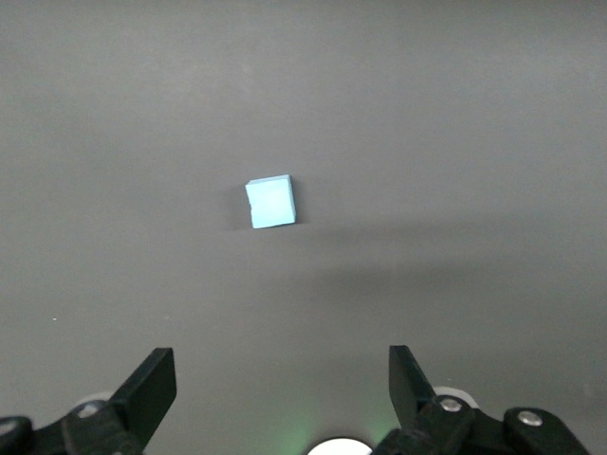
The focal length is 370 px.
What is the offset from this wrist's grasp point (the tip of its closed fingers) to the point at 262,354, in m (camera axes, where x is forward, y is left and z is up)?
(0.464, 0.065, -0.149)

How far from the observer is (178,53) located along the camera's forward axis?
0.51 m

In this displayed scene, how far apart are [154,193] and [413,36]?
1.442 feet

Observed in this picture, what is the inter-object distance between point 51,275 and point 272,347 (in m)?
0.38

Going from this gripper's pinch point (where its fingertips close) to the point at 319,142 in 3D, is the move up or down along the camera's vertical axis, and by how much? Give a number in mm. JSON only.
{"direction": "up", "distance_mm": 194}

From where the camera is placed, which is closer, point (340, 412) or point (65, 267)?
point (65, 267)

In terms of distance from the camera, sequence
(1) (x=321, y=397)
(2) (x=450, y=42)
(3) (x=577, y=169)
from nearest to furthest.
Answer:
1. (2) (x=450, y=42)
2. (3) (x=577, y=169)
3. (1) (x=321, y=397)

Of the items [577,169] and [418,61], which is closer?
[418,61]

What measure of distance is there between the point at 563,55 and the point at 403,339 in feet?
1.61

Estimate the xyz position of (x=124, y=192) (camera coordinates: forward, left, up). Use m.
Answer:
(0.556, 0.276, 0.059)

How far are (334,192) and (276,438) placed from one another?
464mm

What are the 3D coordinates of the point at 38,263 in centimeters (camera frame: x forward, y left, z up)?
(58.0, 42.7, -5.2)

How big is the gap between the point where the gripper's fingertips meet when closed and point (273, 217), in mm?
365

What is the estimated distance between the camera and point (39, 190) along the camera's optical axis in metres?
0.55

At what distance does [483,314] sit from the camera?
0.62 m

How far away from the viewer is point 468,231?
581 mm

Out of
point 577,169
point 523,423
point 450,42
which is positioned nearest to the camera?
point 523,423

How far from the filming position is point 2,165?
0.54m

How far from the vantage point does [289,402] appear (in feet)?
2.14

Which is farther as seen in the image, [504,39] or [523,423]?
[504,39]

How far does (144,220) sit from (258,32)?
1.059 feet

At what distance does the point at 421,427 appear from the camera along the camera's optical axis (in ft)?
0.31

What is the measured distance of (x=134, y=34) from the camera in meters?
0.50

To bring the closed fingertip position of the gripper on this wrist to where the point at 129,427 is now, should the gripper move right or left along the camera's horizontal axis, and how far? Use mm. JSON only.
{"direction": "left", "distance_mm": 46}

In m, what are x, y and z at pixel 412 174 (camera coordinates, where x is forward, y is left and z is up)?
(0.557, -0.160, 0.086)

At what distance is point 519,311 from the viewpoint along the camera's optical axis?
0.62 m

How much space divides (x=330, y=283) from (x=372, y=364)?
168 mm
